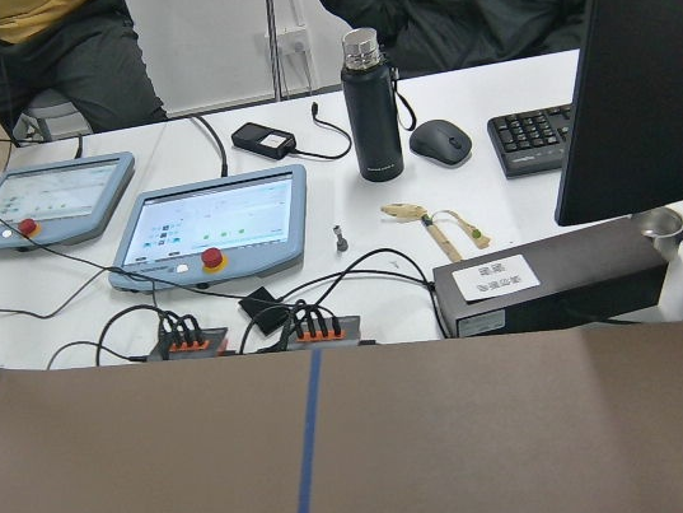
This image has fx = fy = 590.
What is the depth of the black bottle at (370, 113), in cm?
87.4
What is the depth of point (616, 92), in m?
0.467
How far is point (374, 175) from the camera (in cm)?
90.9
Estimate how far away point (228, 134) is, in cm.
112.7
